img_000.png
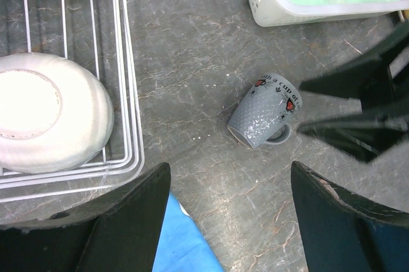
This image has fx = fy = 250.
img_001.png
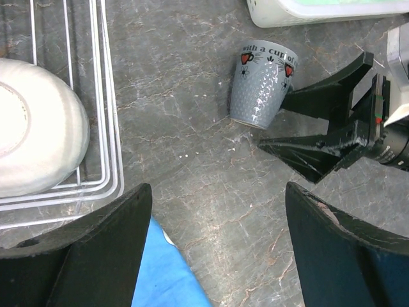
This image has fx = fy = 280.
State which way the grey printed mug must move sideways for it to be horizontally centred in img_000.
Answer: left
